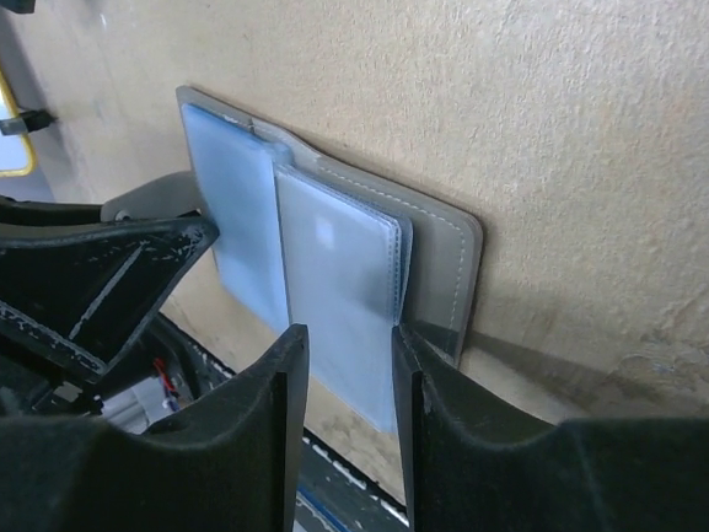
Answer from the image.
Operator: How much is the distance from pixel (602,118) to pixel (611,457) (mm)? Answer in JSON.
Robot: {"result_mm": 78}
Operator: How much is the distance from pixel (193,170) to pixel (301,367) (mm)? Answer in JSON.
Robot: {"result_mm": 151}
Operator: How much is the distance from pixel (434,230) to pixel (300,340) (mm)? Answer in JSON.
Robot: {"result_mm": 46}
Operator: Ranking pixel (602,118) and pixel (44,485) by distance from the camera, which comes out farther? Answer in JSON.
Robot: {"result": "pixel (602,118)"}
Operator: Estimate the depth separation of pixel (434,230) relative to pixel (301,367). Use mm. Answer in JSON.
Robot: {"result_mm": 21}
